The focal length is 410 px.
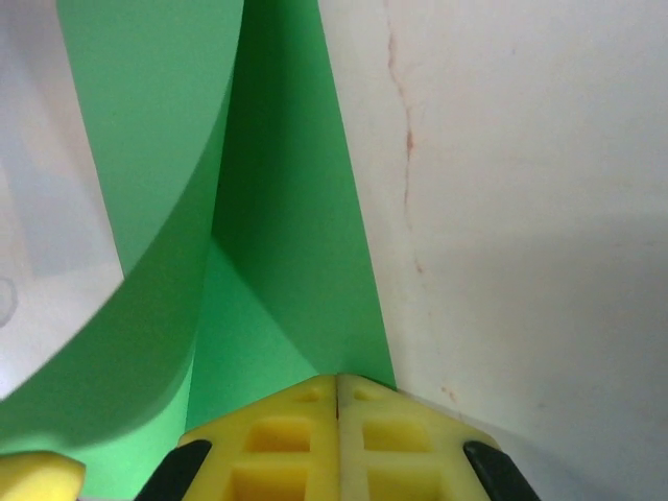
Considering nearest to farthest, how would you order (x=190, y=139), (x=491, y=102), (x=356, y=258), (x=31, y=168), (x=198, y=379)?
(x=491, y=102), (x=356, y=258), (x=190, y=139), (x=198, y=379), (x=31, y=168)

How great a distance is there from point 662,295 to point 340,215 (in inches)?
2.12

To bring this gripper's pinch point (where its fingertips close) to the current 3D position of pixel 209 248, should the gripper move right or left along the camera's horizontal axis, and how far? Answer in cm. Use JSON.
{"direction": "left", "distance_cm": 3.5}

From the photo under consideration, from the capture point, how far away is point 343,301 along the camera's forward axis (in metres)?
0.090

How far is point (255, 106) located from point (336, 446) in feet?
0.236

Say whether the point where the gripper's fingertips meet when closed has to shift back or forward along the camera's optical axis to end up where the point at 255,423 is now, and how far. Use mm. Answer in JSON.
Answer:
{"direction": "back", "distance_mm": 23}

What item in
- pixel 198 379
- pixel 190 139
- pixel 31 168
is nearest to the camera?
pixel 190 139

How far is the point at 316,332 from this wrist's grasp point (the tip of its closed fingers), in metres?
0.015

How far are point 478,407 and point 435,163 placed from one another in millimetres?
45

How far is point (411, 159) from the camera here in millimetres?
73

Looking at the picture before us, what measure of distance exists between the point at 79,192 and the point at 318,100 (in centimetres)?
12.6

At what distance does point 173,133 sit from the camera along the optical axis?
11.7 centimetres

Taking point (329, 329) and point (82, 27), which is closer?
point (329, 329)

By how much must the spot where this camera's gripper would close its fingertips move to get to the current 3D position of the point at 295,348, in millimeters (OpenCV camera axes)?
(-10, -9, 9)

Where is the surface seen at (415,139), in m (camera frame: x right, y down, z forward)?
(0.015, -0.019, 0.072)

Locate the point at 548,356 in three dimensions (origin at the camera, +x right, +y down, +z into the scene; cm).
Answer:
(3.5, 1.7, 6.6)

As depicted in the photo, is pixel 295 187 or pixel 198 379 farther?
pixel 198 379

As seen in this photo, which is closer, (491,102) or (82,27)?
(491,102)

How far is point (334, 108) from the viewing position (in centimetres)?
7.9

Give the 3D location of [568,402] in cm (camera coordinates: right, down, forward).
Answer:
(3.8, 2.4, 6.5)

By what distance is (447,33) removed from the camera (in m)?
0.064

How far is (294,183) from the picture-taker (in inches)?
3.56

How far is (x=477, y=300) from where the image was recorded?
7.1cm

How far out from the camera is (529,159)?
6.1cm

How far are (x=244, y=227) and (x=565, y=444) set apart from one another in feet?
0.264

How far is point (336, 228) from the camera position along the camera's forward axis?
86 mm
